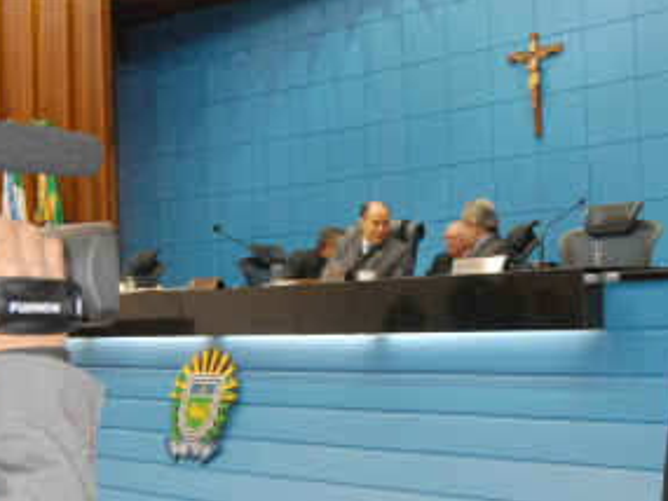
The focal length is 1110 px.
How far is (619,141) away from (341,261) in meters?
1.84

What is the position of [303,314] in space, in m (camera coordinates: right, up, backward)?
(-0.11, -0.23, -3.96)

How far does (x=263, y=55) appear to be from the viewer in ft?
27.9

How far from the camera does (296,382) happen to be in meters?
4.14

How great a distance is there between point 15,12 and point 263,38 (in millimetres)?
1807

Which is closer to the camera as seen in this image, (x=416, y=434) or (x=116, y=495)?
(x=416, y=434)

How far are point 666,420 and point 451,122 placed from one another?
15.0ft

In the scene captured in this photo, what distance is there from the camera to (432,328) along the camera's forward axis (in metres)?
3.49

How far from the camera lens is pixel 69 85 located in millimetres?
8455

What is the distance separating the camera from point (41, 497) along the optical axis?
733 millimetres

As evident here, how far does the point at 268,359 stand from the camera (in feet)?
14.0

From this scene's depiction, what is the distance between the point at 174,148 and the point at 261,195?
1.04m

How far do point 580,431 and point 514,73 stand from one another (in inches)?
164

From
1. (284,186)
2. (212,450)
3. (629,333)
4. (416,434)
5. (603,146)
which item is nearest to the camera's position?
(629,333)

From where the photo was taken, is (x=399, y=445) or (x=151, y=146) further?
(x=151, y=146)

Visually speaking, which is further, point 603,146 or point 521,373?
point 603,146

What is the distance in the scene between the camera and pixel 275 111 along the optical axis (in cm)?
839

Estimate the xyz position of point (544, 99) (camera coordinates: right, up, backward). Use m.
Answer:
(1.30, 0.93, -6.80)

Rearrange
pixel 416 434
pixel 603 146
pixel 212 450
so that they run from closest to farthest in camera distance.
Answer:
pixel 416 434
pixel 212 450
pixel 603 146

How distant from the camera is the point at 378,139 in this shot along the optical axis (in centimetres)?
774

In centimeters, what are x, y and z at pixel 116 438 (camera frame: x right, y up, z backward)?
(-95, -83, -491)

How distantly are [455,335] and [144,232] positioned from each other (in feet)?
19.7

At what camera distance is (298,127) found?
8.23 meters
